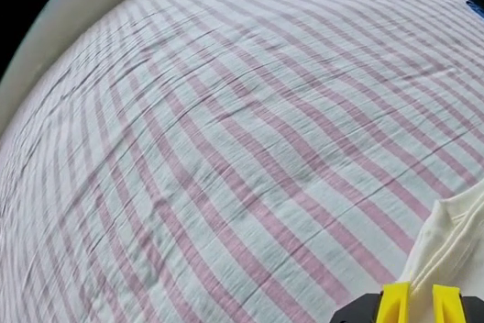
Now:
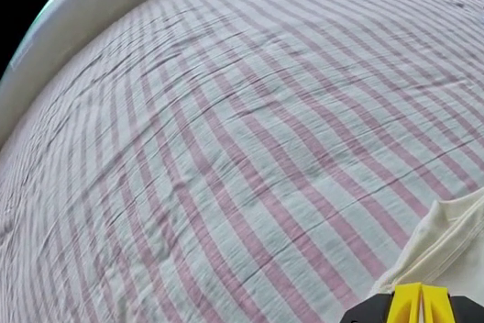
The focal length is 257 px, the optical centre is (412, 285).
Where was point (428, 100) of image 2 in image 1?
[417, 91]
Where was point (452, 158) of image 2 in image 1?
[448, 152]
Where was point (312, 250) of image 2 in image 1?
[312, 263]
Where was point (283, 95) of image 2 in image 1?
[264, 94]
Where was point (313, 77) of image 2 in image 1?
[295, 72]
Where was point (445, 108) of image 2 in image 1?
[436, 99]
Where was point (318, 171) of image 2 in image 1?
[309, 175]
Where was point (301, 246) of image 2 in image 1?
[300, 259]
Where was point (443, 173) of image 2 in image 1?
[440, 169]
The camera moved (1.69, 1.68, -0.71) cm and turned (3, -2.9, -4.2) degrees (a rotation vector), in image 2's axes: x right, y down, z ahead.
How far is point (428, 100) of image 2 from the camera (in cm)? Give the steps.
Match in image 1: (417, 91)
Lens distortion: too large to triangulate
Depth by eye ≈ 28.9 cm
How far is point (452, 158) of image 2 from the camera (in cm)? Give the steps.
Match in image 1: (448, 152)
Lens distortion: too large to triangulate
Depth by eye ≈ 27.1 cm
